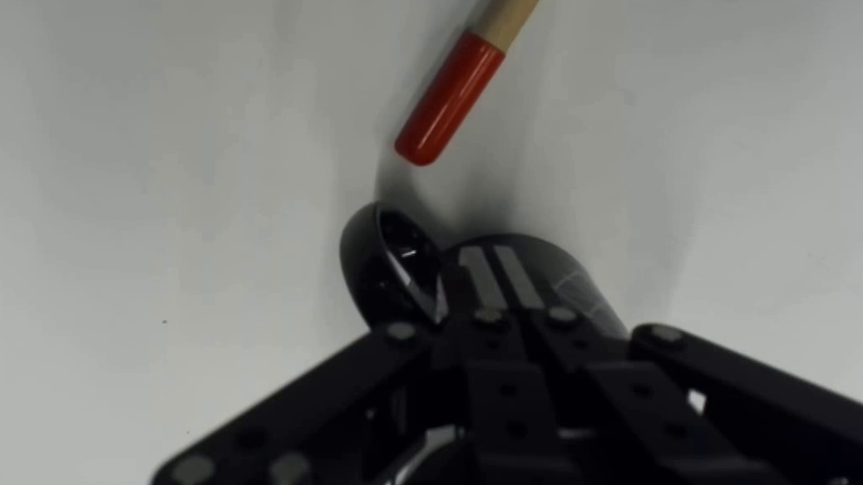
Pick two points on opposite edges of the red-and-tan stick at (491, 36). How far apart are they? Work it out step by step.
Real size ≈ 1.3 cm
Edge pixels: (474, 26), (508, 47)
Size in the image = √((508 − 474)² + (47 − 26)²) = 40 px
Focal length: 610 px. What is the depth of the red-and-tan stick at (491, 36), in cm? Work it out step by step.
Distance from the camera = focal length × real size ÷ size in the image = 610 × 1.3 ÷ 40 = 19.8 cm
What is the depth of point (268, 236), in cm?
24.7
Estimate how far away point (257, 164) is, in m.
0.239
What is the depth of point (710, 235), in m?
0.233
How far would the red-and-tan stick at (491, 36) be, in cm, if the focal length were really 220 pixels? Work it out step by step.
Distance from the camera = focal length × real size ÷ size in the image = 220 × 1.3 ÷ 40 = 7.2 cm
